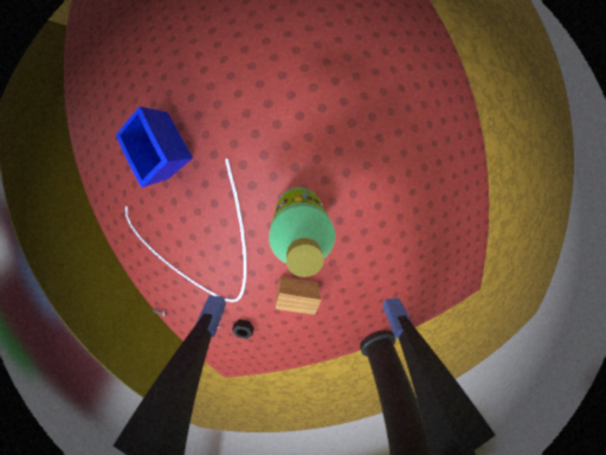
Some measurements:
Report the distance the bin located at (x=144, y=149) lies ahead of the fingertips along the gripper's heading.

About 16.6 cm

How much should the claw move across and up or down to aim at the bottle?

0.0 cm left, then 1.4 cm up

How far forward until the jaws are level with the bottle?

About 7.3 cm

